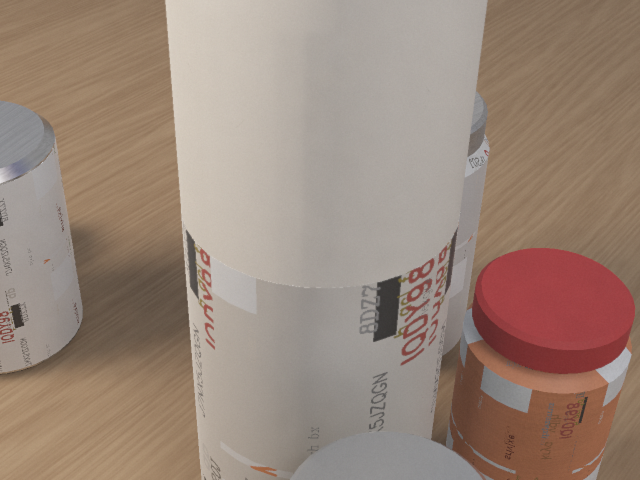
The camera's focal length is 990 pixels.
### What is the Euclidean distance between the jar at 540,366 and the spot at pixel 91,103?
43.1 cm

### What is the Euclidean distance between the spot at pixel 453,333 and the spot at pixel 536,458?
11.6 cm

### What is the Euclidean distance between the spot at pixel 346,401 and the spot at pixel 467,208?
14.6 cm

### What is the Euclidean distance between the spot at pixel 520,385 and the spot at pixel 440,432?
10.5 cm

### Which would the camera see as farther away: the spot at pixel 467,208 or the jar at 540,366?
The spot at pixel 467,208 is further.

